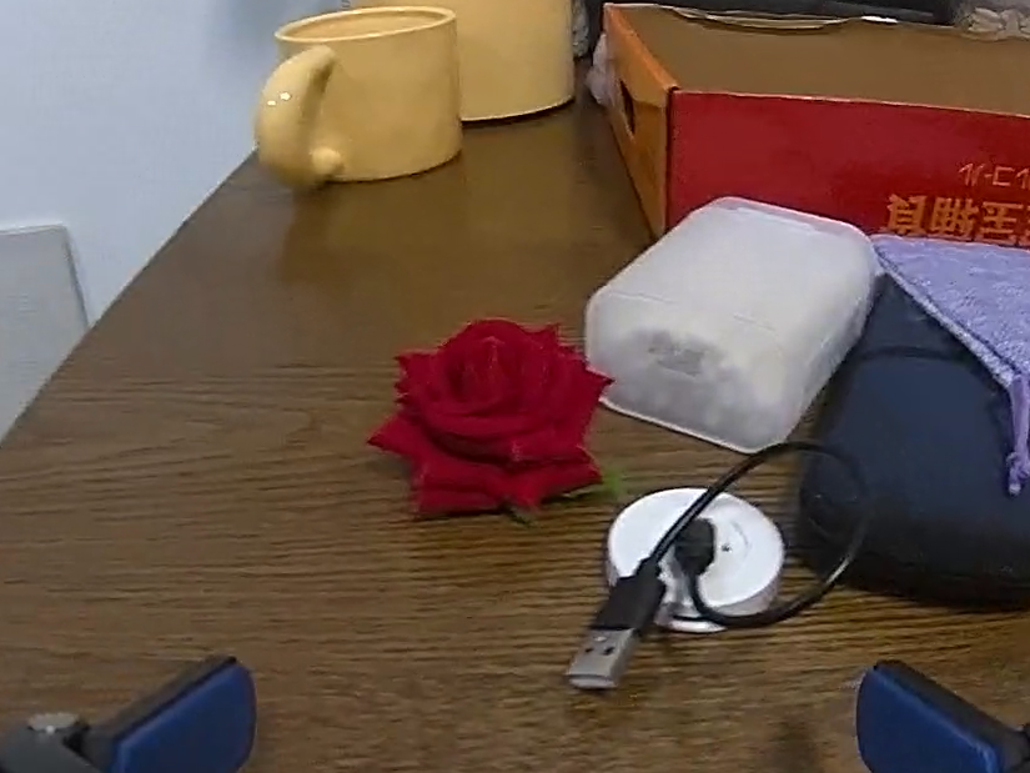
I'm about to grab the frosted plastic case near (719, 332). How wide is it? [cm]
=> 6.9 centimetres or so.
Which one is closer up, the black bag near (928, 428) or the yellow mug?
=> The black bag is the nearer one.
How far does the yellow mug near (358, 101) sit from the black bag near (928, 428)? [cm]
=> Straight line: 32.2 centimetres.
